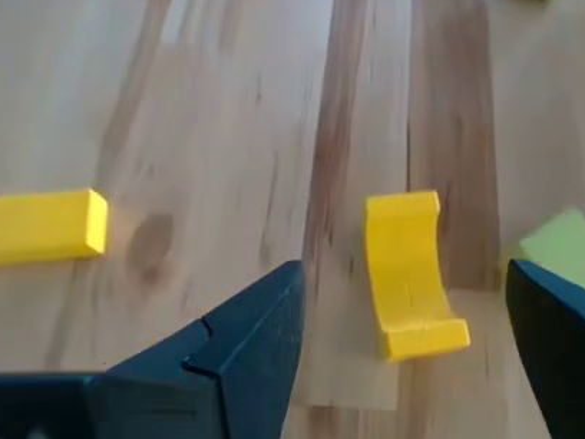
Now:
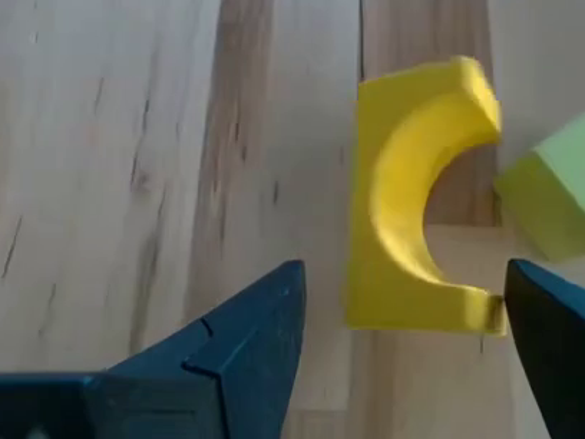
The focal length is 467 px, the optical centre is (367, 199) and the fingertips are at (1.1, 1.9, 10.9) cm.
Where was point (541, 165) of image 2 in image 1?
[522, 252]
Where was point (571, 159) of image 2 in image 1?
[543, 249]
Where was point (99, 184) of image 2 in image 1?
[239, 254]
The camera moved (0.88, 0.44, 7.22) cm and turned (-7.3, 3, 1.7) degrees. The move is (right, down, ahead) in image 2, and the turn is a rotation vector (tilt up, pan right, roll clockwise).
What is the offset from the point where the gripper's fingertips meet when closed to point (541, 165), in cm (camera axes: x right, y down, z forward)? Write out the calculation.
Same point in image 1: (522, 252)
Lens distortion: small
With the camera's turn undone = (522, 252) rotated by (7.3, -3, -1.7) degrees = (495, 188)
Shift in x = 495 - 541 = -46 px
Pixels from centre = 495 - 367 = 128 px
Depth = (focal length * move right - pixels from centre * move ahead) / shift = (467 * 0.88 - 128 * 7.22) / (-46) = (410.96 - 924.16) / (-46) = -513.2 / (-46) = 11.2 cm
Right of the camera = (x - centre x) * depth / focal length = (541 - 367) * 11.2 / 467 = 4.2 cm
Down from the camera = (y - centre y) * depth / focal length = (165 - 199) * 11.2 / 467 = -0.8 cm
From the fingertips = (right, down, depth) - fingertips = (4.2, -0.8, 11.2) - (1.1, 1.9, 10.9) = (3.1, -2.7, 0.3) cm
Between the fingers? no
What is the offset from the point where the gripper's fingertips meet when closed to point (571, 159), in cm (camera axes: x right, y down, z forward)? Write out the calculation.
Same point in image 1: (543, 249)
Lens distortion: small
With the camera's turn undone = (543, 249) rotated by (7.3, -3, -1.7) degrees = (515, 184)
Shift in x = 515 - 571 = -56 px
Pixels from centre = 515 - 367 = 148 px
Depth = (focal length * move right - pixels from centre * move ahead) / shift = (467 * 0.88 - 148 * 7.22) / (-56) = (410.96 - 1068.56) / (-56) = -657.6 / (-56) = 11.7 cm
Right of the camera = (x - centre x) * depth / focal length = (571 - 367) * 11.7 / 467 = 5.1 cm
Down from the camera = (y - centre y) * depth / focal length = (159 - 199) * 11.7 / 467 = -1.0 cm
From the fingertips = (right, down, depth) - fingertips = (5.1, -1.0, 11.7) - (1.1, 1.9, 10.9) = (4.0, -2.9, 0.8) cm
Between the fingers? no
